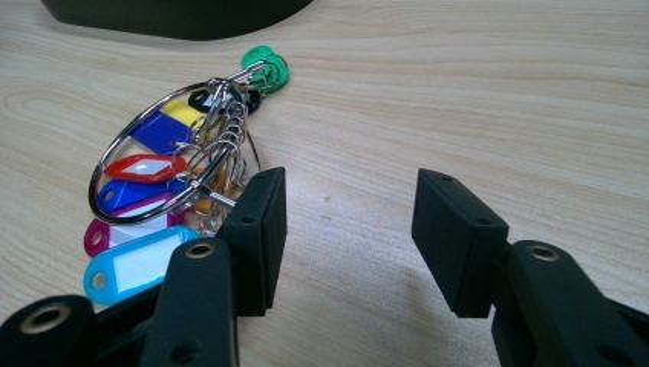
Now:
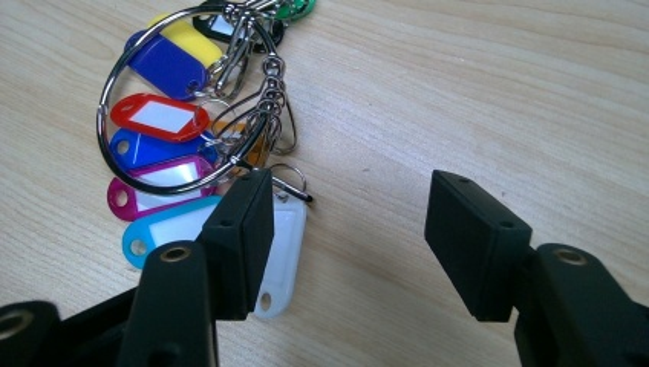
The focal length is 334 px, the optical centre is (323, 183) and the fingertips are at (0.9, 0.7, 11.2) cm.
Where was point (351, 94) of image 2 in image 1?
[316, 138]
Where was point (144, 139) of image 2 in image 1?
[128, 187]
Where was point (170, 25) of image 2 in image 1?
[169, 103]
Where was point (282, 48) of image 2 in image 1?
[258, 111]
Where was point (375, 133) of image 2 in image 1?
[338, 167]
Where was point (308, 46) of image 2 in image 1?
[280, 108]
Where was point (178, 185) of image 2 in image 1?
[146, 212]
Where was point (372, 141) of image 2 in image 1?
[335, 173]
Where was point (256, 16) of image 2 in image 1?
[231, 83]
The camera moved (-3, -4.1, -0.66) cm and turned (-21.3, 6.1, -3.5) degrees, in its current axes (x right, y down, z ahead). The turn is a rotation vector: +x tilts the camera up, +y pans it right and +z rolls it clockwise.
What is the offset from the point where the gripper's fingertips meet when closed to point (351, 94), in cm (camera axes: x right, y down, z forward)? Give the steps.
In image 1: (316, 138)
Lens distortion: small
Without the rotation = (316, 138) rotated by (21.3, -6.1, 3.5) degrees = (284, -5)
Parallax in y = -5 − 94 = -99 px
Pixels from centre = -5 − 183 = -188 px
Depth = (focal length × move down − pixels from centre × move ahead) ÷ parallax = (334 × (-4.1) − (-188) × (-0.66)) ÷ (-99) = (-1369.4 − 124.08) ÷ (-99) = -1493.48 ÷ (-99) = 15.1 cm
Right of the camera = (x − centre x) × depth ÷ focal length = (351 − 323) × 15.1 ÷ 334 = 1.3 cm
Down from the camera = (y − centre y) × depth ÷ focal length = (94 − 183) × 15.1 ÷ 334 = -4.0 cm
Offset = (right, down, depth) − fingertips = (1.3, -4.0, 15.1) − (0.9, 0.7, 11.2) = (0.4, -4.7, 3.9) cm
Between the fingers? no
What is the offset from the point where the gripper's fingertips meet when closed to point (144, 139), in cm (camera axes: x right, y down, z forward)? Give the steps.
In image 1: (128, 187)
Lens distortion: small
Without the rotation = (128, 187) rotated by (21.3, -6.1, 3.5) degrees = (63, 37)
Parallax in y = 37 − 139 = -102 px
Pixels from centre = 37 − 183 = -146 px
Depth = (focal length × move down − pixels from centre × move ahead) ÷ parallax = (334 × (-4.1) − (-146) × (-0.66)) ÷ (-102) = (-1369.4 − 96.36) ÷ (-102) = -1465.76 ÷ (-102) = 14.4 cm
Right of the camera = (x − centre x) × depth ÷ focal length = (144 − 323) × 14.4 ÷ 334 = -7.7 cm
Down from the camera = (y − centre y) × depth ÷ focal length = (139 − 183) × 14.4 ÷ 334 = -1.9 cm
Offset = (right, down, depth) − fingertips = (-7.7, -1.9, 14.4) − (0.9, 0.7, 11.2) = (-8.6, -2.6, 3.2) cm
Between the fingers? no
